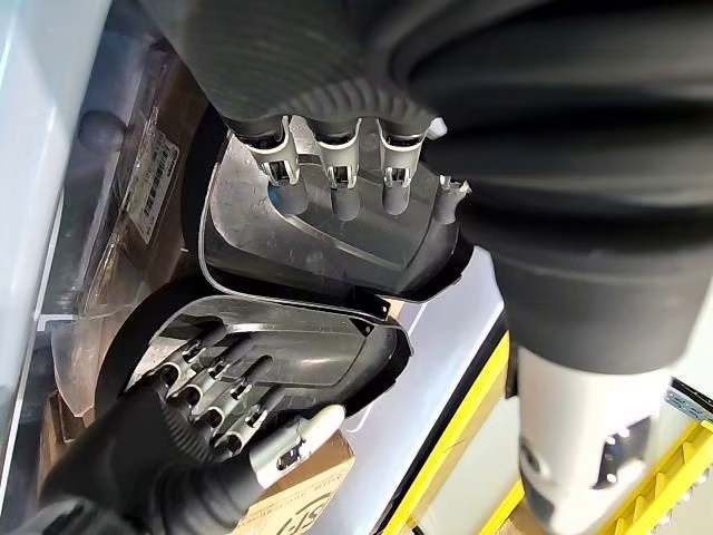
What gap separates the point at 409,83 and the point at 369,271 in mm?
285

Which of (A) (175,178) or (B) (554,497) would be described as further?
(A) (175,178)

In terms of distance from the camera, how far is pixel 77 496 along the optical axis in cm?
15.0

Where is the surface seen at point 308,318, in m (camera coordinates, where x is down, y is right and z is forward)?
(0.026, -0.048, 0.296)

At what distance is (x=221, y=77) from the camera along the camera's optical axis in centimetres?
7.9

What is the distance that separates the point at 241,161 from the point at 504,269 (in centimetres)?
19.3

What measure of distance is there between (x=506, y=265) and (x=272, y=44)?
61 millimetres

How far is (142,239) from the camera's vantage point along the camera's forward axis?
0.813 feet

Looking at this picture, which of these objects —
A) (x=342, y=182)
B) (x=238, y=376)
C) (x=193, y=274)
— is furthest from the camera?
(x=238, y=376)

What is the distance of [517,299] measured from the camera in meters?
0.064

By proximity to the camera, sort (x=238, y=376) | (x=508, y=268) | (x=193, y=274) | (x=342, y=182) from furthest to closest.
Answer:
(x=238, y=376), (x=193, y=274), (x=342, y=182), (x=508, y=268)

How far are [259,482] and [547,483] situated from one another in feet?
0.464

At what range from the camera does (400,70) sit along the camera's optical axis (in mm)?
62

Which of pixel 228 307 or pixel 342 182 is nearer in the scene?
pixel 342 182

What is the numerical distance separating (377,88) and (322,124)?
5.1cm

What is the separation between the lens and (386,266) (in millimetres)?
364

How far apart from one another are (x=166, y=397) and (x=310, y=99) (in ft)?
0.624

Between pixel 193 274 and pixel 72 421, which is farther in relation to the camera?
pixel 72 421

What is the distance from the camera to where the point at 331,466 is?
0.410 meters

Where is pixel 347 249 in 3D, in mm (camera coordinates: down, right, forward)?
(-35, -16, 313)

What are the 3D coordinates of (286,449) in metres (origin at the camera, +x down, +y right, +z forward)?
(0.083, -0.040, 0.180)

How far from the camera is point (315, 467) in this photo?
39.7 cm

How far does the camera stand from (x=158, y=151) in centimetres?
24.6
